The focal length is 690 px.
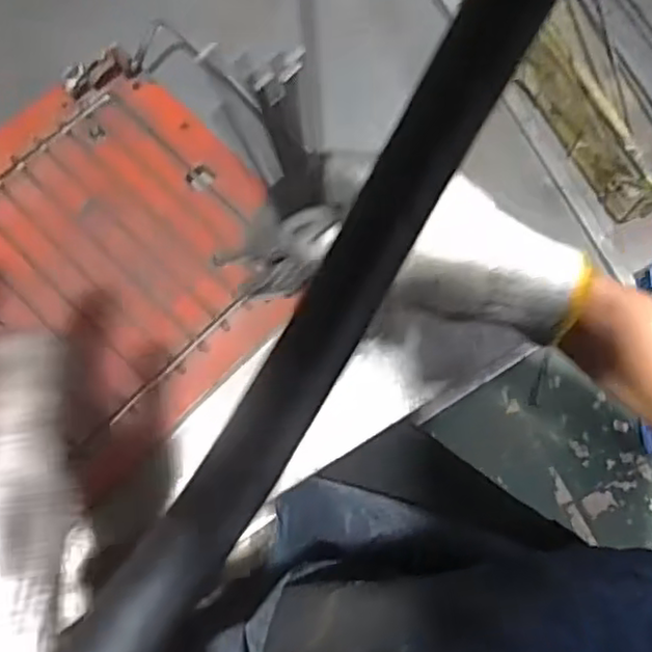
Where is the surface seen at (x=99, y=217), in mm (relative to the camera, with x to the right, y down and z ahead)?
(-154, -74, 495)

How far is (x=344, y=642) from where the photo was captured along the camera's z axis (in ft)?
1.301

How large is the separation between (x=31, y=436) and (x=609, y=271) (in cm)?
37.4

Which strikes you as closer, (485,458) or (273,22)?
(273,22)

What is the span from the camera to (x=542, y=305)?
299 millimetres

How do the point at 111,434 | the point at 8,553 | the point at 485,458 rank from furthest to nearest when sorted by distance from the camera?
the point at 485,458, the point at 111,434, the point at 8,553

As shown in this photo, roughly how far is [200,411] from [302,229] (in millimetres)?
220

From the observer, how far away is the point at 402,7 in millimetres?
537

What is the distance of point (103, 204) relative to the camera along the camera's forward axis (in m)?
0.497

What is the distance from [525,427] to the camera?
3.677ft

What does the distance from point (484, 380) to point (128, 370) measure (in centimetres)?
73.1

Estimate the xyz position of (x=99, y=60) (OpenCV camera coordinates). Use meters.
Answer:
(-0.157, -0.185, 0.507)

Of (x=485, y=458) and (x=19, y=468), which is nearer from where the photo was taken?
(x=19, y=468)

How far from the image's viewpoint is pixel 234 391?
1.552 feet

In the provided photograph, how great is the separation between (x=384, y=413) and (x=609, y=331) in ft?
0.646

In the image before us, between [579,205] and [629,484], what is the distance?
744 mm

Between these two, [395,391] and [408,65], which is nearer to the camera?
[395,391]

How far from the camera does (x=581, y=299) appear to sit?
29.8cm

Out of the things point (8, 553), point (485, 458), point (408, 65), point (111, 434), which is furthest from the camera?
point (485, 458)

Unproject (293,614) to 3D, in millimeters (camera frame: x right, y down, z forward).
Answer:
(-22, 201, 482)

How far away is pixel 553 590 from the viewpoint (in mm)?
285

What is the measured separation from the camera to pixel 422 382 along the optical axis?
1.558 feet

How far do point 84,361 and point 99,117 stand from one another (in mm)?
176
